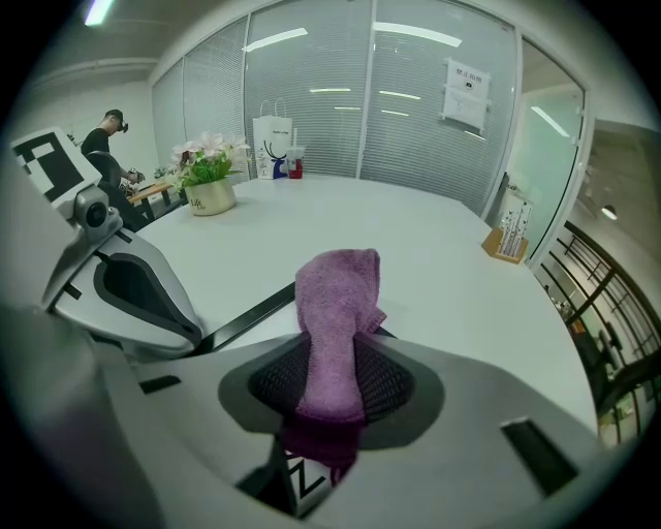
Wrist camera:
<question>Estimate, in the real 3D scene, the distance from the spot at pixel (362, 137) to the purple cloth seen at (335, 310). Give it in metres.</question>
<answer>1.36m</answer>
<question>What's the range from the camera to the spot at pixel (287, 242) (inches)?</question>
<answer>9in</answer>
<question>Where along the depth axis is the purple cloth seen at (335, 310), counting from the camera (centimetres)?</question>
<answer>11cm</answer>
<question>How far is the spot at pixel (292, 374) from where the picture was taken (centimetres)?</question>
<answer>8cm</answer>
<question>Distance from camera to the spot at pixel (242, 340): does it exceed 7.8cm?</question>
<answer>Yes</answer>
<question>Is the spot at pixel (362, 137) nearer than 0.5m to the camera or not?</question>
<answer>No</answer>
